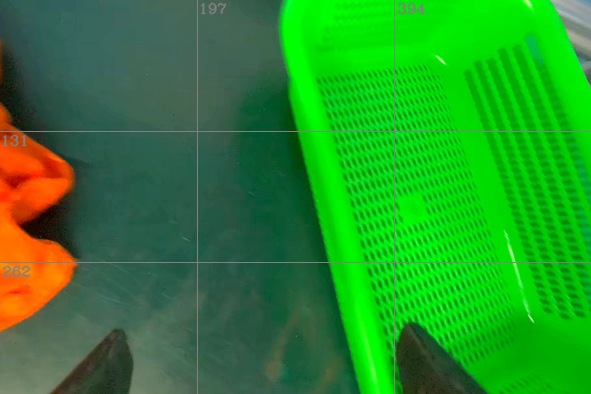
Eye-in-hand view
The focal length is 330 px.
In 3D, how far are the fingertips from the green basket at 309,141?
14.0 cm
